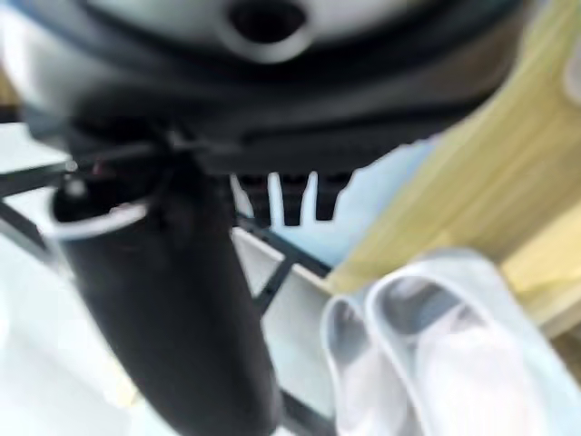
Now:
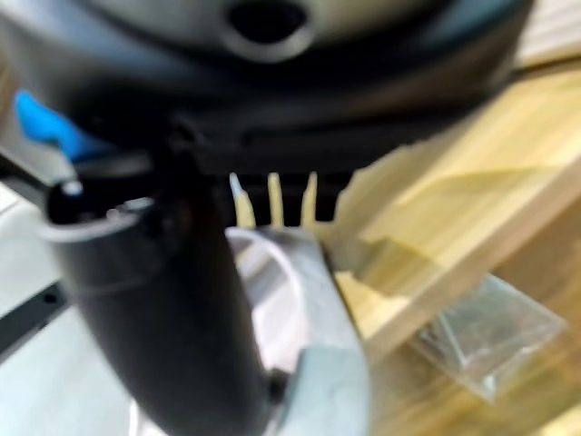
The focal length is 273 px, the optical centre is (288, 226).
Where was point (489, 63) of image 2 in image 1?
on the gripper
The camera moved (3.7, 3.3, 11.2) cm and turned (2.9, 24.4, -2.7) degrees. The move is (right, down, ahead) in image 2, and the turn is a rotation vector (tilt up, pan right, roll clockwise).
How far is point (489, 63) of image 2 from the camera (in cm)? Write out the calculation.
Match in image 1: it moves with the camera, so can't triangulate
Depth by eye ≈ 4.9 cm
